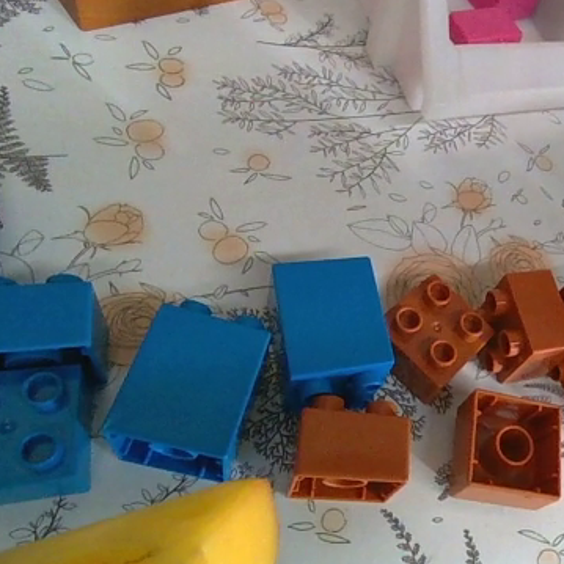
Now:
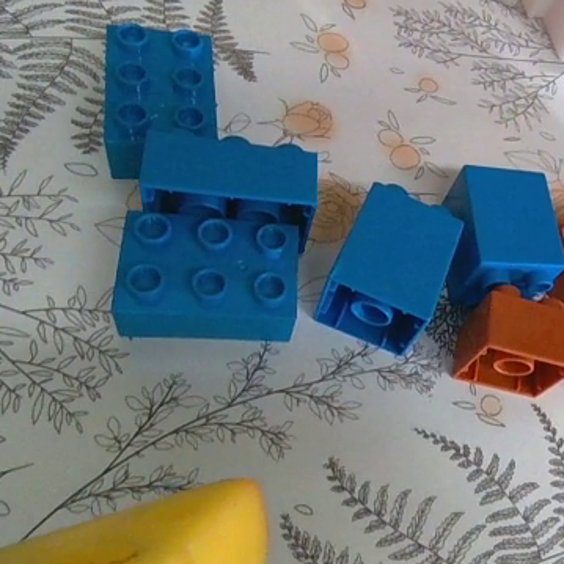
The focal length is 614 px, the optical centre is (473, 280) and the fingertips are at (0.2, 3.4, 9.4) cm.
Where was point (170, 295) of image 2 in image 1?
out of view
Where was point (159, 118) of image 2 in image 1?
out of view
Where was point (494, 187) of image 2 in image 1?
[305, 286]
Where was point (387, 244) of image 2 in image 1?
[174, 378]
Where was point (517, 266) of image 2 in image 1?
[337, 372]
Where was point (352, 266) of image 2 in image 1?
[132, 412]
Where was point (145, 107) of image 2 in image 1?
out of view
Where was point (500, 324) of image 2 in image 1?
[313, 448]
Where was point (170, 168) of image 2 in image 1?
out of view
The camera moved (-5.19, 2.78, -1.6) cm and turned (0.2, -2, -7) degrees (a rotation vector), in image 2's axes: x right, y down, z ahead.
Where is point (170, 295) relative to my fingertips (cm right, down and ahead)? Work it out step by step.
Same point in image 1: out of view, so can't triangulate
Depth by eye ≈ 16.5 cm
Right of the camera = (x - centre x) * depth / focal length = (170 - 473) * 16.5 / 614 = -8.1 cm
Down from the camera = (y - centre y) * depth / focal length = (295 - 280) * 16.5 / 614 = 0.4 cm
Offset = (right, down, depth) - fingertips = (-8.1, 0.4, 16.5) - (0.2, 3.4, 9.4) = (-8.3, -3.0, 7.1) cm
Would closing now pinch that exact spot? no
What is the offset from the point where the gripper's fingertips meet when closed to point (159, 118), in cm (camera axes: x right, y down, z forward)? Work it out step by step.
Same point in image 1: out of view, so can't triangulate
Depth by eye ≈ 18.9 cm
Right of the camera = (x - centre x) * depth / focal length = (159 - 473) * 18.9 / 614 = -9.7 cm
Down from the camera = (y - centre y) * depth / focal length = (118 - 280) * 18.9 / 614 = -5.0 cm
Offset = (right, down, depth) - fingertips = (-9.7, -5.0, 18.9) - (0.2, 3.4, 9.4) = (-9.9, -8.4, 9.5) cm
Would closing now pinch that exact spot? no
